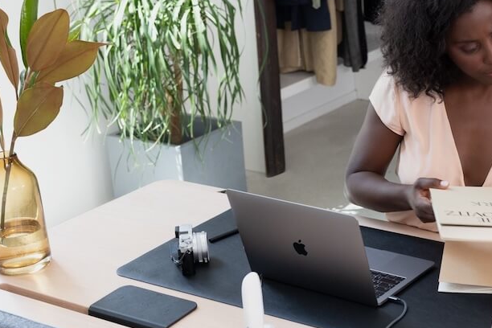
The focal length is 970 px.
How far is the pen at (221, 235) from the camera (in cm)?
192.2
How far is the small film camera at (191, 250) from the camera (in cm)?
179.6
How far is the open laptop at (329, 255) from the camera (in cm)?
163.4
